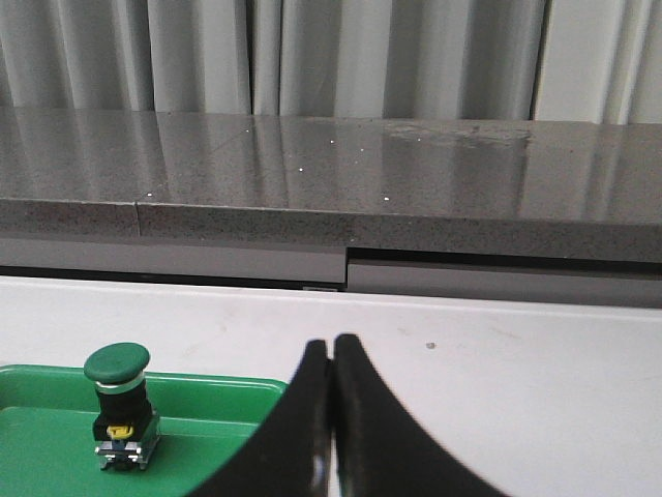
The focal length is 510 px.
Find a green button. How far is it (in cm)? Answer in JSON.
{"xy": [116, 362], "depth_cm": 31.6}
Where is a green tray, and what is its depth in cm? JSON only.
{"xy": [49, 404], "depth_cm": 39.0}
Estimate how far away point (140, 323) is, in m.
0.503
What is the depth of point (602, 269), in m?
0.537
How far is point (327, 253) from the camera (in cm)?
55.7
